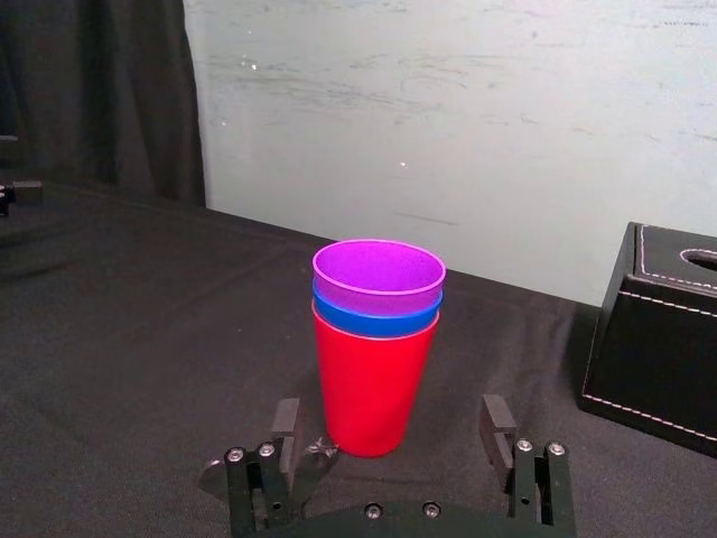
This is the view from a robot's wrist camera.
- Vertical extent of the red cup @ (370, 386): 8 centimeters
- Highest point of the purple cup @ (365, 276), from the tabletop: 10 centimeters
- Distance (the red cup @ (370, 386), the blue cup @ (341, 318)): 4 centimeters
